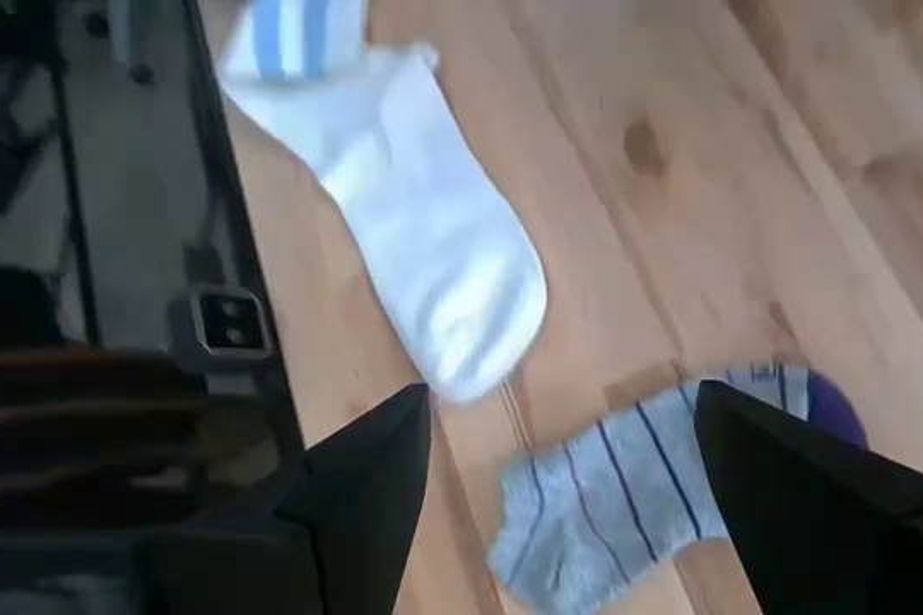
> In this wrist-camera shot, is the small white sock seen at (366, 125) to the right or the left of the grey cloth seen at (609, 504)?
Left
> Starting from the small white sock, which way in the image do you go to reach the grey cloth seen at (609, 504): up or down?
Down
